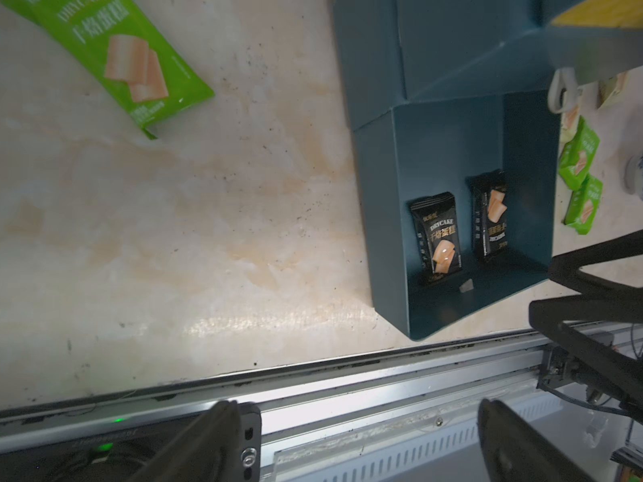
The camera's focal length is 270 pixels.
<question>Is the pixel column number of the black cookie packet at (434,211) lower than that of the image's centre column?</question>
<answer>no</answer>
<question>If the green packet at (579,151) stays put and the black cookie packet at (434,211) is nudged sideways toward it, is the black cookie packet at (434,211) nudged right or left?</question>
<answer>right</answer>
